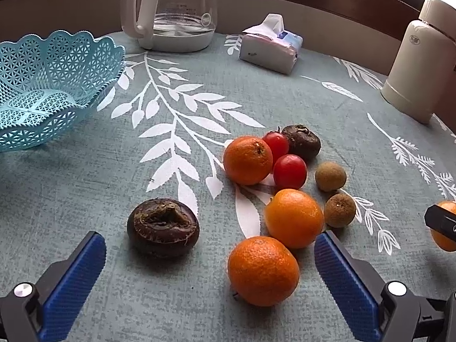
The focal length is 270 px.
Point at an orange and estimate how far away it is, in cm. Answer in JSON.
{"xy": [262, 268], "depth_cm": 12.2}
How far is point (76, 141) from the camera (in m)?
0.22
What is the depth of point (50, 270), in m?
0.08
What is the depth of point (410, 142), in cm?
31.2
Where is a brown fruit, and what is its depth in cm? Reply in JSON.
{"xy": [339, 209], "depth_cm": 17.8}
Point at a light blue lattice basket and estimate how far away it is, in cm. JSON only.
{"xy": [17, 98], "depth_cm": 24.7}
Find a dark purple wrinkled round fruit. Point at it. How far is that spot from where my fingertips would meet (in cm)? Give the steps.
Where the fingertips would meet: at (207, 229), depth ≈ 13.1 cm
Dark purple wrinkled round fruit: at (161, 227), depth ≈ 14.7 cm
Ahead = object depth − fingertip depth = 14.7 − 13.1 = 1.6 cm
Right of the fingertips ≈ -2.6 cm
Down from the fingertips ≈ 0.3 cm
Straight-line distance = √(ahead² + right² + down²) = √(1.6² + (-2.6)² + 0.3²) = 3.1 cm
